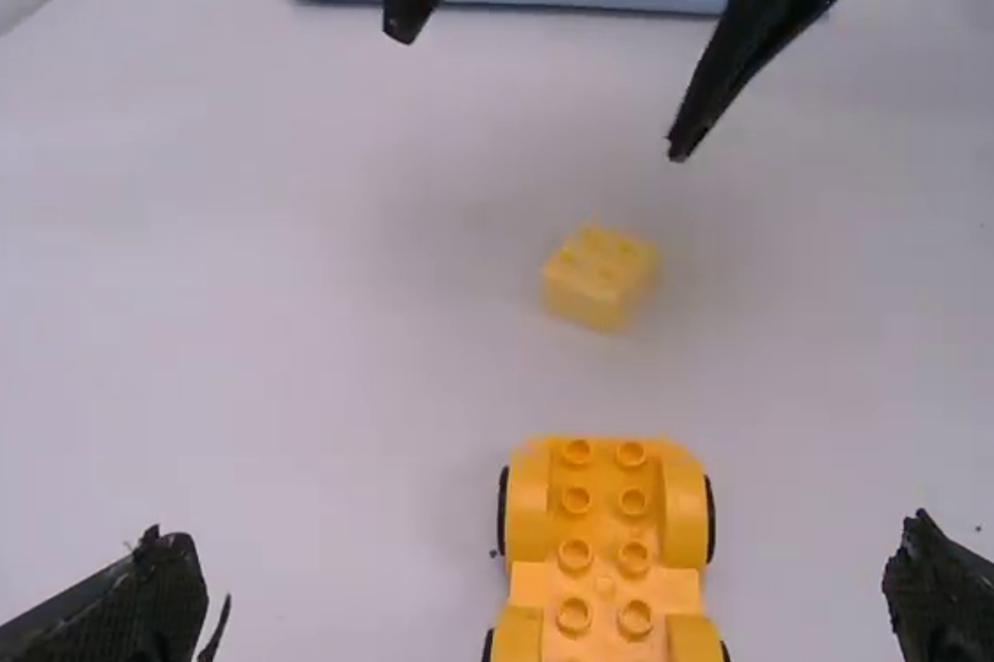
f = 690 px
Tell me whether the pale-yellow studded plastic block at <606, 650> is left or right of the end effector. right
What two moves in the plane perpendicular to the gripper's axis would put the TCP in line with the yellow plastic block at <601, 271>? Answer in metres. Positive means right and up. 0.025, -0.026
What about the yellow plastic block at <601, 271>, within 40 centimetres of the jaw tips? Yes
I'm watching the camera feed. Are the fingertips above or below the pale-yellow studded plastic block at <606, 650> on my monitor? Above
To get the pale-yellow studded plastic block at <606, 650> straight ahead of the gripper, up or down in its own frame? down
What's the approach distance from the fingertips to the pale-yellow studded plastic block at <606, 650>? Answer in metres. 0.048
